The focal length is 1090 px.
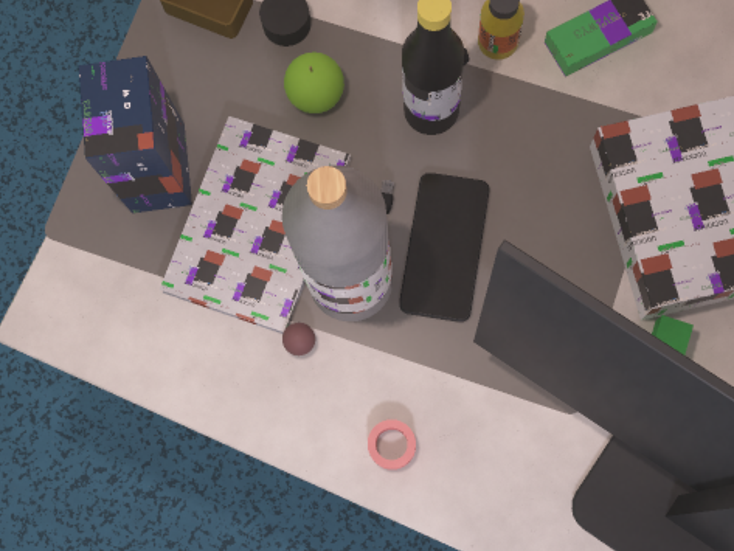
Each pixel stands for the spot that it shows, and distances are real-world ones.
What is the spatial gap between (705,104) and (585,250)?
0.618 feet

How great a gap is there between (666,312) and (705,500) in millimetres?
230

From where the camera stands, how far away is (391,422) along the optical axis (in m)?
1.088

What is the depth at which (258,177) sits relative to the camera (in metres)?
1.160

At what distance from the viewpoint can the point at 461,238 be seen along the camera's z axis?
3.746ft

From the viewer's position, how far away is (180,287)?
1135 mm

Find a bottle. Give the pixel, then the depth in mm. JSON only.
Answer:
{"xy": [340, 241], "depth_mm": 888}

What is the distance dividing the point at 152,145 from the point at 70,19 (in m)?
1.209

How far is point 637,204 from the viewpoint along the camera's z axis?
42.96 inches

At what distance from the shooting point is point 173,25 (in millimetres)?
1225

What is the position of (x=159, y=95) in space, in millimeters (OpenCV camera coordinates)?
(-202, -175, 1066)

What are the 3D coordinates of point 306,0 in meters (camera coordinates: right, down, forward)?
(-0.067, -0.306, 1.225)

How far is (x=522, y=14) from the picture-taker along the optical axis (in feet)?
3.724

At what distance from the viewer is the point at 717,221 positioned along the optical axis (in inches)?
42.65

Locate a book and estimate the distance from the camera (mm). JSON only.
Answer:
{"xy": [244, 227], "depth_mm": 1147}

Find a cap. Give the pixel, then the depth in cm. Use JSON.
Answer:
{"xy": [284, 17], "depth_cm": 119.0}
